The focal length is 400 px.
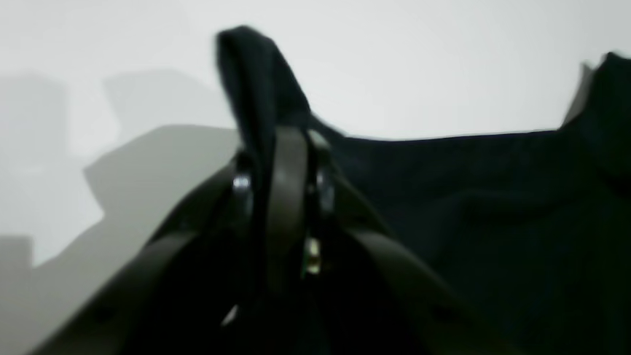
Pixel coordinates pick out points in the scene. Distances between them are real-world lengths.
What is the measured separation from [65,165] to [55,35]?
0.236 feet

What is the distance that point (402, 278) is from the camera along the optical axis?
7.2 centimetres

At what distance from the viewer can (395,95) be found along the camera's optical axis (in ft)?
0.931

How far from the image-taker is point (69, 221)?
0.609 ft

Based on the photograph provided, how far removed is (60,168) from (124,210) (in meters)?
0.038

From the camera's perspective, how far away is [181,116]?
0.715ft

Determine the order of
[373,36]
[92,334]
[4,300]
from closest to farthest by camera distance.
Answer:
[92,334], [4,300], [373,36]

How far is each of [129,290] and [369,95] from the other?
232 millimetres

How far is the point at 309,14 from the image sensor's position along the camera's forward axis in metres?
0.268

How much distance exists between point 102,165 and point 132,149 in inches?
0.68

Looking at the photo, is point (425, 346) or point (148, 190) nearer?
point (425, 346)

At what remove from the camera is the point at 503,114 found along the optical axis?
323 millimetres

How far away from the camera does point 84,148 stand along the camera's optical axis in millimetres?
194

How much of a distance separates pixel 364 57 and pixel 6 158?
22.2 cm

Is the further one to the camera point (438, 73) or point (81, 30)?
point (438, 73)

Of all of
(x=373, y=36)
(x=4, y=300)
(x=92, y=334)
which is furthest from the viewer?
(x=373, y=36)

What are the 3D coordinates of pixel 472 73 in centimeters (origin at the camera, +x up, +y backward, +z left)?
(7.9, -32.0, -11.9)

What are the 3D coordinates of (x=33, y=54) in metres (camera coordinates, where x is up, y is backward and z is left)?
(0.065, -0.193, 0.147)

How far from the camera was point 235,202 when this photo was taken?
95 mm

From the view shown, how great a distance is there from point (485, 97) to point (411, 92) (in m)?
0.069

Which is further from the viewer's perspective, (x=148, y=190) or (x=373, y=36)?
(x=373, y=36)

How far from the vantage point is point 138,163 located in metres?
0.204

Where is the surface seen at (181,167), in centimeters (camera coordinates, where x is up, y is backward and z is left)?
(0.6, -21.2, 7.4)
